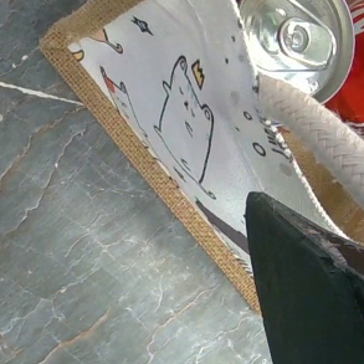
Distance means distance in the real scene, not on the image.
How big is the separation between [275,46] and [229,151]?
4.6 centimetres

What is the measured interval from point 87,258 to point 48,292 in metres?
0.03

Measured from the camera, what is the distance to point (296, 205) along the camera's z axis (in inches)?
5.85

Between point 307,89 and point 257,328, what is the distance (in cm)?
19.2

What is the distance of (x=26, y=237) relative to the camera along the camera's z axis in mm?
256

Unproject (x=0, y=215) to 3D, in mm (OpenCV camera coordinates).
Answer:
(-96, 18, 249)

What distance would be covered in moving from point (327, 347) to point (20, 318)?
203mm

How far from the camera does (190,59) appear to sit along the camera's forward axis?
0.489 feet

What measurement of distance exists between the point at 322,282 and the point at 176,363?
0.23 m

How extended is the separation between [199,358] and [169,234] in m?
0.08

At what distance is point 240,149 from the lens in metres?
0.15

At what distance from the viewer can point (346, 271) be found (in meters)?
0.09

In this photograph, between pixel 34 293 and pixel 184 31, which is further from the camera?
pixel 34 293

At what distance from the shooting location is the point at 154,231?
29.0cm

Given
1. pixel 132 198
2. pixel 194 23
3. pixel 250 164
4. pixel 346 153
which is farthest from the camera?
pixel 132 198

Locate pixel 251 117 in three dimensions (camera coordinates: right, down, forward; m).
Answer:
(0.019, -0.018, 0.138)

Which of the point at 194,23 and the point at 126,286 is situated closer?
the point at 194,23

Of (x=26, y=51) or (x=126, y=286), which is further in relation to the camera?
(x=126, y=286)

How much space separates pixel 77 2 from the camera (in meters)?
0.25

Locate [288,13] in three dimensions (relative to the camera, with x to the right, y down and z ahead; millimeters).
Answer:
(39, -62, 179)

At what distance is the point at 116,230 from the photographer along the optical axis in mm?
279

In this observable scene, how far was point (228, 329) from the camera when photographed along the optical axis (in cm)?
32.0

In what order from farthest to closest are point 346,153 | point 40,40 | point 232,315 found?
point 232,315, point 40,40, point 346,153
